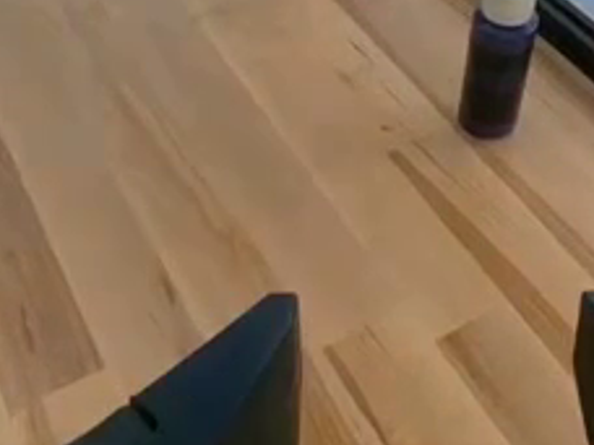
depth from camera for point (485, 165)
45.5 cm.
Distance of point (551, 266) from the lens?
41.1 cm.
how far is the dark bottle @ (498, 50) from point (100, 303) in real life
23.3 cm.
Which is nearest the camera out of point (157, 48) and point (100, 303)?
Point (100, 303).
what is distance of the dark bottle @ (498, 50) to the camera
42.1 cm.
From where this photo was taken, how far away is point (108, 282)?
41.7 cm.
